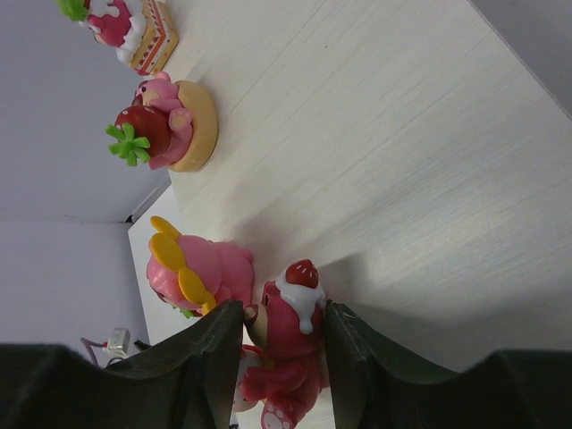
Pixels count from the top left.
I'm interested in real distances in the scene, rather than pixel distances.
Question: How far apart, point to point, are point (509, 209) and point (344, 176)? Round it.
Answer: The vector from point (509, 209) to point (344, 176) has a length of 0.06 metres.

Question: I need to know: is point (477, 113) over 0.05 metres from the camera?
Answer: yep

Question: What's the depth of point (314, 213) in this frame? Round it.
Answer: Along the camera's viewing axis, point (314, 213) is 0.16 metres out.

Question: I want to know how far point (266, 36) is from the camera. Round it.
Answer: Relative to the camera, point (266, 36) sits at a depth of 0.18 metres.

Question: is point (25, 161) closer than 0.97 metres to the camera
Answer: yep

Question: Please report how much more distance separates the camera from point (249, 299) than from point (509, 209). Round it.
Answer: Along the viewing axis, point (249, 299) lies beyond point (509, 209) by 0.07 metres.

